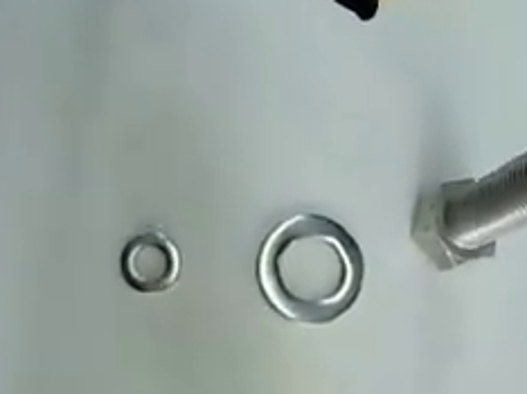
Kindly provide the distance between the small washer at (154, 239) and the silver washer at (305, 226). (in centimetres) A rough figure will do. Spell it out.

five centimetres

How far does the small washer at (154, 239) lie from the point of view of this shot in centimetres? A rough figure will do. Spell it out.

fifteen centimetres

In the real world, how wide is the small washer at (154, 239) in centimetres? A rough figure will do. Spell it out.

two centimetres

For a two-finger grasp, how wide is the silver washer at (305, 226) in centimetres? A rough figure will do. Spell it out.

three centimetres

